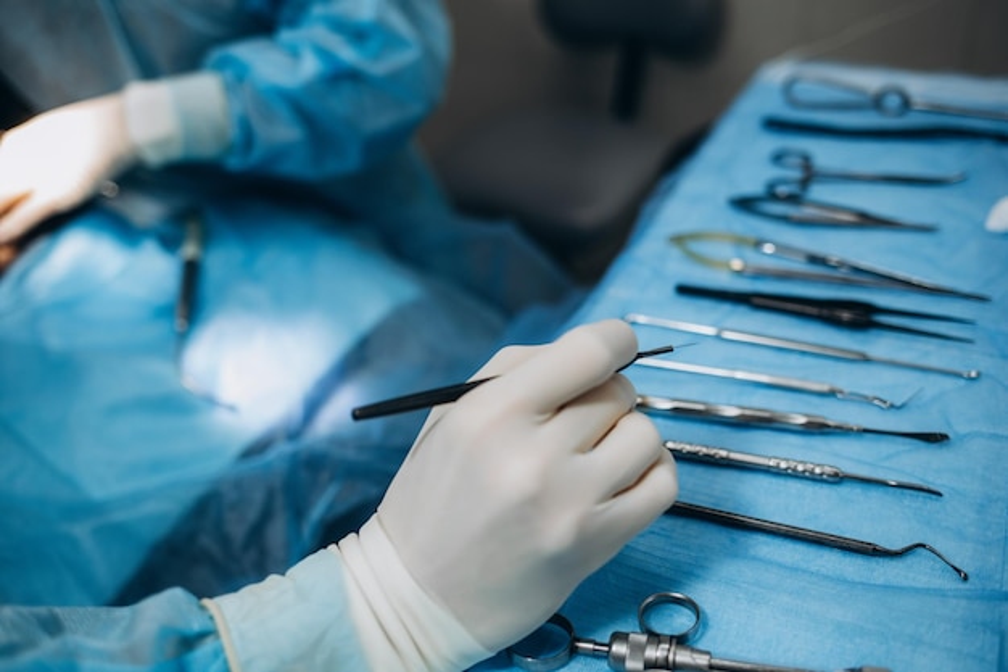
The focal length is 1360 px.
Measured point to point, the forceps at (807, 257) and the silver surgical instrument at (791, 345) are 7.7 centimetres apart.
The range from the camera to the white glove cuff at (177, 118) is 79.1 centimetres.
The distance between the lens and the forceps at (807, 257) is 71.4 centimetres.
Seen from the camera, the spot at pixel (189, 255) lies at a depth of 82.4 centimetres.
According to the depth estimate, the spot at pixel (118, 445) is 74.2 centimetres from the camera.
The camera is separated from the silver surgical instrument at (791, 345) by 65.5 centimetres.
